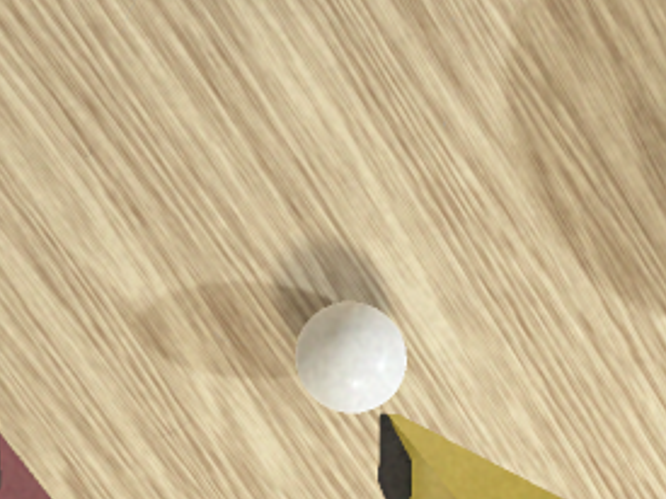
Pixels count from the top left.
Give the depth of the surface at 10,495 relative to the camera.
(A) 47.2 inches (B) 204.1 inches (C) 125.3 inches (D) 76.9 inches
(A) 47.2 inches
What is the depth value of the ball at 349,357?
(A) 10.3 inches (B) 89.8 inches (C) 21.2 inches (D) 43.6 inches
(A) 10.3 inches
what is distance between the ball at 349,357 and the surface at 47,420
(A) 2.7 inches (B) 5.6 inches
(B) 5.6 inches
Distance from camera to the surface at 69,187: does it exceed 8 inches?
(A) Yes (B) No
(A) Yes
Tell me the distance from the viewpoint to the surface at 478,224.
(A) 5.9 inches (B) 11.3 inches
(B) 11.3 inches
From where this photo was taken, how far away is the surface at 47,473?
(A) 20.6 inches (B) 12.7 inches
(B) 12.7 inches
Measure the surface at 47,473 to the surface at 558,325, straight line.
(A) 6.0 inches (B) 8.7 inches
(B) 8.7 inches
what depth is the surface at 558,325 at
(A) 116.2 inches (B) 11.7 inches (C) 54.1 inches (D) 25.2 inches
(B) 11.7 inches
